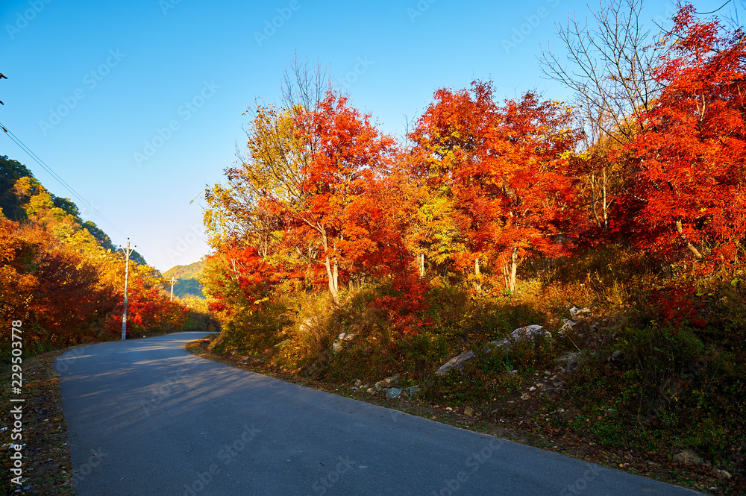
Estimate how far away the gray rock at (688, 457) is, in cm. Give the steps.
Endpoints: (672, 457), (702, 459)
Real size ≈ 38.0 cm
Apparent size = √((702 − 672)² + (459 − 457)²) = 30 px
Focal length ≈ 350 px
Depth = focal length × real size ÷ apparent size = 350 × 38.0 ÷ 30 = 443.3 cm
